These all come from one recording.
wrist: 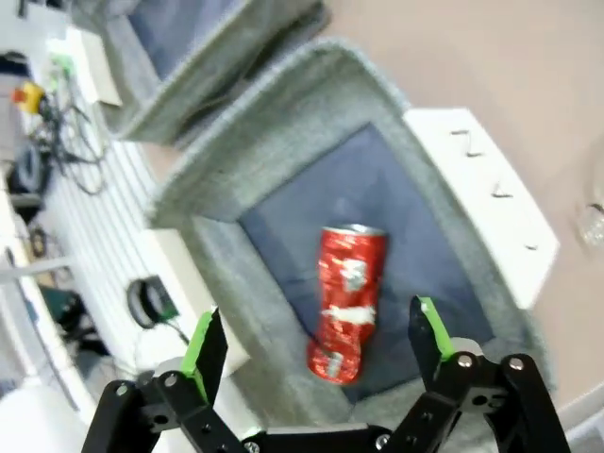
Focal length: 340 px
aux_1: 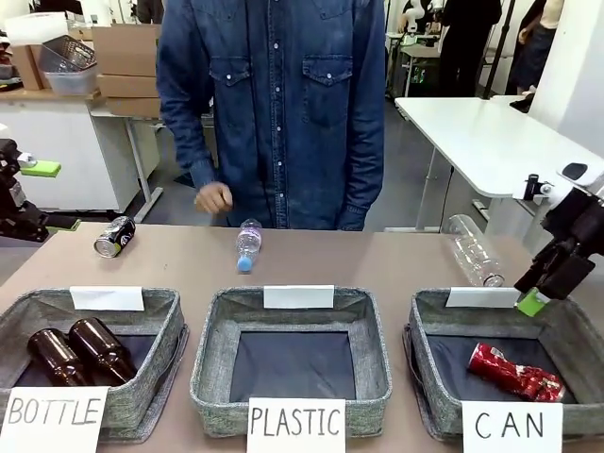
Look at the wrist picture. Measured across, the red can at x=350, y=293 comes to 4.6 centimetres.
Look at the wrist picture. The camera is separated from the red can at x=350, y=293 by 26.1 centimetres.
